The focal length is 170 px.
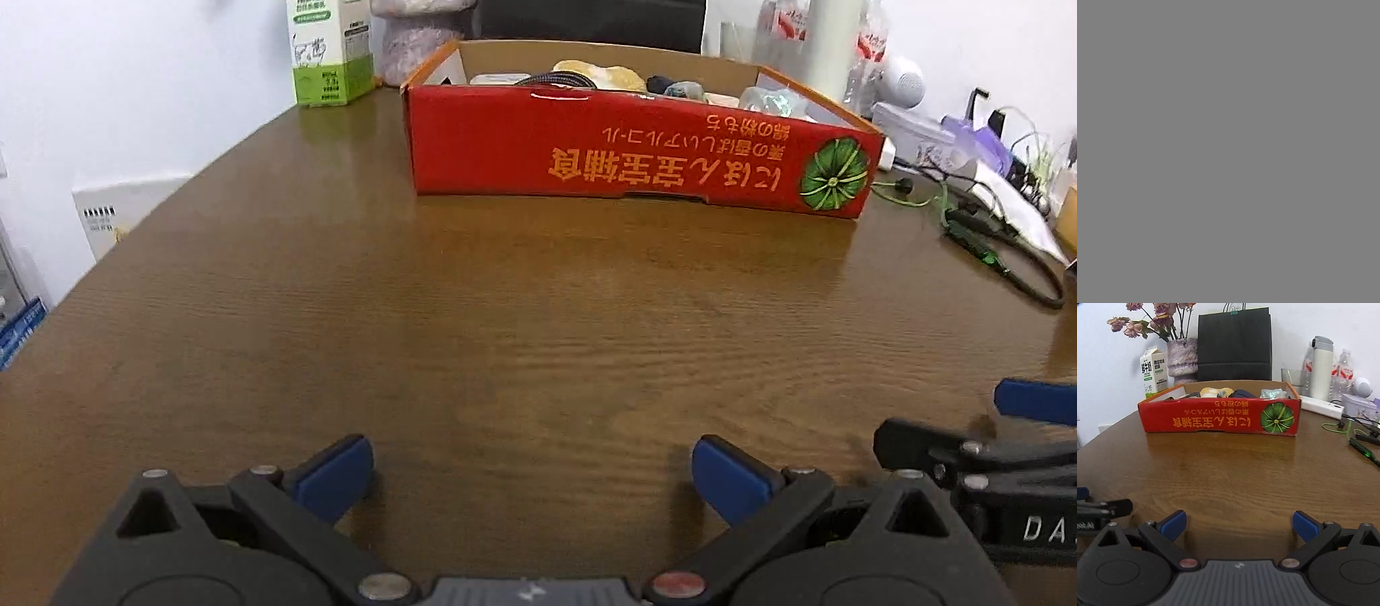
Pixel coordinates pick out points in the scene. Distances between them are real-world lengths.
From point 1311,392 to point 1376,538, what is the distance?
514 millimetres

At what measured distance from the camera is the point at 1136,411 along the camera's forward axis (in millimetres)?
567

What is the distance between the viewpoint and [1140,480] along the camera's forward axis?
22.2cm

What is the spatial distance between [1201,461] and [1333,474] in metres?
0.189

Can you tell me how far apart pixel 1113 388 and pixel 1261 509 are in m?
1.113

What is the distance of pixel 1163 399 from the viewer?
41.8 cm

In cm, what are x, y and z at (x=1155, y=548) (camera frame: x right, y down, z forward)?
(-3.3, 4.0, 6.3)

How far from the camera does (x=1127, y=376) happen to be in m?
0.780

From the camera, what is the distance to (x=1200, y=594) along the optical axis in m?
0.037

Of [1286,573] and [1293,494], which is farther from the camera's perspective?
[1293,494]

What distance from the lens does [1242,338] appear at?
1.536 feet

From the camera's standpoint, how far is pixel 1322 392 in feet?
1.466

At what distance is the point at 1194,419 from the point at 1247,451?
0.414 feet

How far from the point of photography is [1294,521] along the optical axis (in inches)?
4.98

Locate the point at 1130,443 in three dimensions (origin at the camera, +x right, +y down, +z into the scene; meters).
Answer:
(-0.214, -0.029, 0.334)

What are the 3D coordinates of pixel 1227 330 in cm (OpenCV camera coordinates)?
(-1.2, -41.4, 46.9)

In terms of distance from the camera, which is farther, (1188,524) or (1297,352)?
(1297,352)

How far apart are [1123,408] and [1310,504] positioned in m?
1.095

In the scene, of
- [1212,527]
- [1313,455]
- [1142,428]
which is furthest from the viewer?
[1142,428]

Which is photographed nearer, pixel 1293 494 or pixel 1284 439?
pixel 1293 494

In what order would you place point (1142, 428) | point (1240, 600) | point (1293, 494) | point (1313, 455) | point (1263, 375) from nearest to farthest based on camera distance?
point (1240, 600) < point (1293, 494) < point (1313, 455) < point (1142, 428) < point (1263, 375)

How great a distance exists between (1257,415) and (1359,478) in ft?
0.632

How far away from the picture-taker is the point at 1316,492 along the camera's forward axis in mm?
181
